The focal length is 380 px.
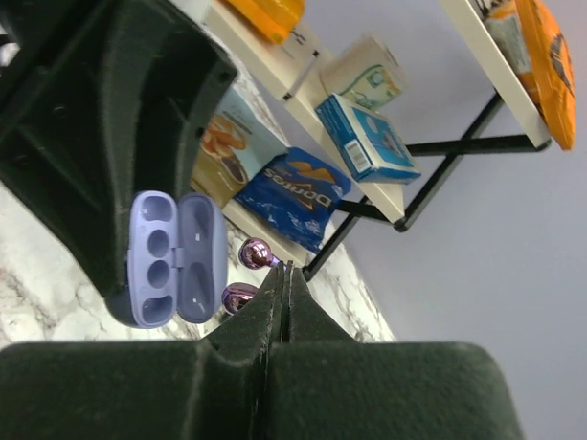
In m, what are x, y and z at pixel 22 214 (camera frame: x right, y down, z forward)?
(-0.288, -0.006, 0.401)

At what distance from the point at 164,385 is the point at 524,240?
2.461 ft

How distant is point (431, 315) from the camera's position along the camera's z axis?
77.1cm

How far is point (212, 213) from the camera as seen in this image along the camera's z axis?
0.179m

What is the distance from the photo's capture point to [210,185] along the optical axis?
1.777 feet

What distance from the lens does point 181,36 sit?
0.571ft

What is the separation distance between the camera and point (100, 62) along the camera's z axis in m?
0.147

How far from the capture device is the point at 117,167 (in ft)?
0.511

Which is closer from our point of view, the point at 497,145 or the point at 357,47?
the point at 497,145

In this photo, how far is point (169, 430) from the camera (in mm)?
31

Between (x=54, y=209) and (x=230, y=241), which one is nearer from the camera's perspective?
(x=54, y=209)

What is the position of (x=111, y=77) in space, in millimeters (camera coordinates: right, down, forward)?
(-70, -55, 145)

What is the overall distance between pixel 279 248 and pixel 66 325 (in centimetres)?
32.8

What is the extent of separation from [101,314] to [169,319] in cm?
28.2

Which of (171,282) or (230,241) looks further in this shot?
(230,241)

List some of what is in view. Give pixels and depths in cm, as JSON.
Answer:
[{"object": "case", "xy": [175, 255], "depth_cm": 18.4}, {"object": "shiny purple earbud", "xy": [256, 252], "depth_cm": 14.6}]

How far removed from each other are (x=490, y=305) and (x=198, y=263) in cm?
68.4

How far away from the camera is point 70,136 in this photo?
16.6 centimetres
